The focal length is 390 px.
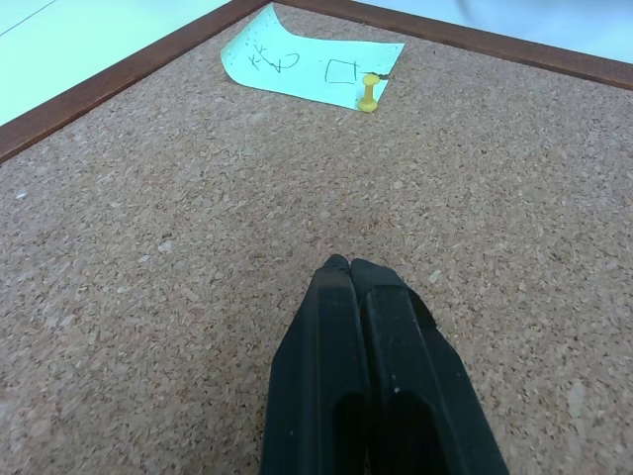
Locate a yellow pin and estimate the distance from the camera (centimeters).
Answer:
(368, 96), 15.6 centimeters

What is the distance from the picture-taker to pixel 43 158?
0.467 feet

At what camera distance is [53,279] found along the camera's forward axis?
0.360 ft

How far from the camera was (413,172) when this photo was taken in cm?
13.5

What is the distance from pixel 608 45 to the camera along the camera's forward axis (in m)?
0.191

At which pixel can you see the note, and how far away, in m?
(301,61), 0.181 m

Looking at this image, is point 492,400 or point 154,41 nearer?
point 492,400

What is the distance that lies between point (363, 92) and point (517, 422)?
13.2cm

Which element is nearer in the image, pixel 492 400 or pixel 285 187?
pixel 492 400

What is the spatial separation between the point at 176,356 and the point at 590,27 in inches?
9.87

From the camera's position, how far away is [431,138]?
146 mm

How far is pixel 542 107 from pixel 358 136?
3.08 inches

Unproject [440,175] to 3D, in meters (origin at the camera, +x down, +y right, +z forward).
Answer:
(-0.022, 0.042, 0.134)

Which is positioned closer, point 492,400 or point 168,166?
point 492,400

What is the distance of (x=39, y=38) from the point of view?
0.216m

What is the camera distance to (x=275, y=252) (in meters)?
0.115

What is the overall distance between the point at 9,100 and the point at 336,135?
0.154m

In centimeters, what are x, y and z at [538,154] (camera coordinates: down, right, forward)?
(-3.0, 8.0, 14.0)

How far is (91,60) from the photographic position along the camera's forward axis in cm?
19.9
